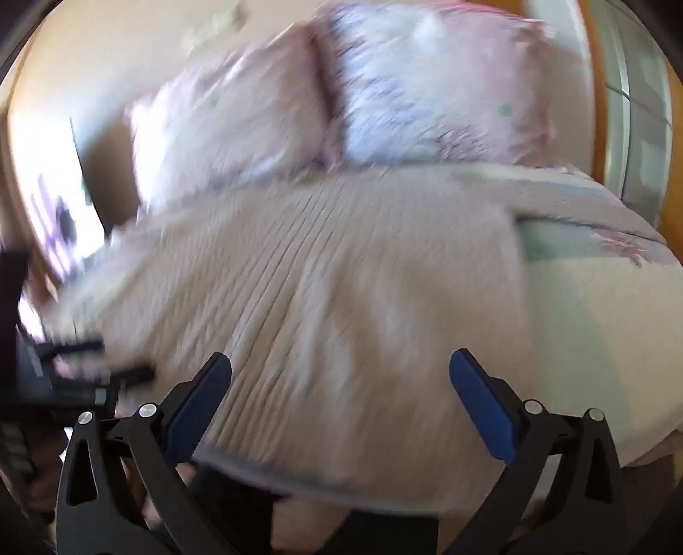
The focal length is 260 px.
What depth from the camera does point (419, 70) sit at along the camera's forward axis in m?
0.356

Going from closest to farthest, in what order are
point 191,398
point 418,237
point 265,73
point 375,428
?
point 191,398, point 375,428, point 418,237, point 265,73

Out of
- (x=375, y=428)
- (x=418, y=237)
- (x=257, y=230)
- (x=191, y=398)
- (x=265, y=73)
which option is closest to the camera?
(x=191, y=398)

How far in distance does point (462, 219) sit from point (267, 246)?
0.664 ft

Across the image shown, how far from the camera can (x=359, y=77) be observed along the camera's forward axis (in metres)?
0.396

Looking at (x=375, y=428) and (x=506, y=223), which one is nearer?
(x=375, y=428)

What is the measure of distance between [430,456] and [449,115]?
0.506 metres

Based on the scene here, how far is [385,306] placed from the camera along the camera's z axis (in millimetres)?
172

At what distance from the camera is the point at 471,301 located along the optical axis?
165mm

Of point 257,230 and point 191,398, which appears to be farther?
point 257,230

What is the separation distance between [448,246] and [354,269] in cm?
8.6

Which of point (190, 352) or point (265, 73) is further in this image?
point (265, 73)

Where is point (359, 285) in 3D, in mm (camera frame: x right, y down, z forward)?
(14, 2, 192)

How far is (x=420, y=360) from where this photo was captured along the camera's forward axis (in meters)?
0.137

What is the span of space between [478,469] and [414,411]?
45mm

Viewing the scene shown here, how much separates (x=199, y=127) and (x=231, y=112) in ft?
0.278

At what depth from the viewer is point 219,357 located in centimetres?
9.9

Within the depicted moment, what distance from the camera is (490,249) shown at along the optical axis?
0.205 m

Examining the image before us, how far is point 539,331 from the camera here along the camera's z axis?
6.20 inches

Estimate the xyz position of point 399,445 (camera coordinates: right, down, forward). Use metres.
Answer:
(0.027, 0.075, 0.102)

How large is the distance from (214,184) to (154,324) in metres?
0.430

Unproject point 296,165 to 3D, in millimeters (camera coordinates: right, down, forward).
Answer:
(-87, -230, 479)

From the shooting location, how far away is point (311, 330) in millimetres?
165
